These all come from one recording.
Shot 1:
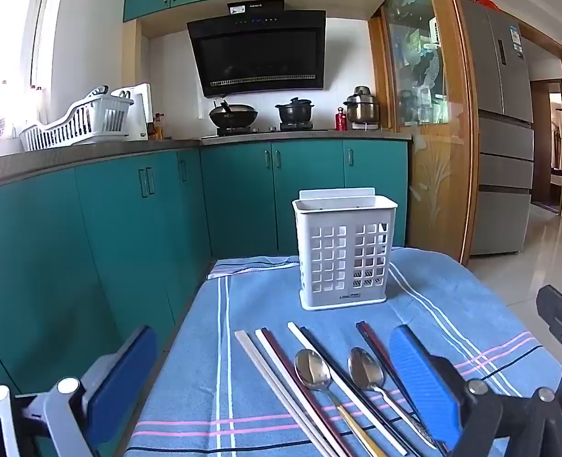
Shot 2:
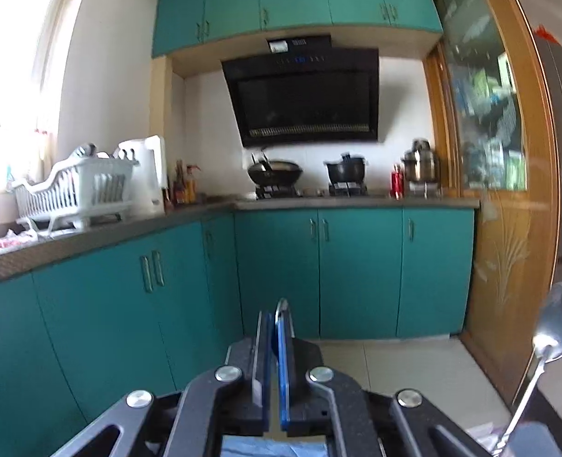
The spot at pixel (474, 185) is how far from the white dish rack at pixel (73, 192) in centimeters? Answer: 173.8
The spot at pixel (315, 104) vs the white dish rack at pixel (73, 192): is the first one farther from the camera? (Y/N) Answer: Y
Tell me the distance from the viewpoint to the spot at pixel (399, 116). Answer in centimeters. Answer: 171.9
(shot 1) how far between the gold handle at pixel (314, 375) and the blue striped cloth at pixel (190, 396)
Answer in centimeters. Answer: 14.0
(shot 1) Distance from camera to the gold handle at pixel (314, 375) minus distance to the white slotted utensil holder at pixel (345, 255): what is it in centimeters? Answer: -12.0
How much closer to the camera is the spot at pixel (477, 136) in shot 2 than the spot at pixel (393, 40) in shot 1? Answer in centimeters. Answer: 37.8
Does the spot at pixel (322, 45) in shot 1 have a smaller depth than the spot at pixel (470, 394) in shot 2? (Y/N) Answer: N
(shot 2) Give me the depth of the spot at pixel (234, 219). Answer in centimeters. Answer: 143.1
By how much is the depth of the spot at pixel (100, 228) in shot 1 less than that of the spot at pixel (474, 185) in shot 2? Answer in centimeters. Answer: 64.7
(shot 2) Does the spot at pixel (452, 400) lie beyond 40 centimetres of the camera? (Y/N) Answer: Y
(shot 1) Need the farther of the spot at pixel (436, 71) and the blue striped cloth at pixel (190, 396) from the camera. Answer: spot at pixel (436, 71)
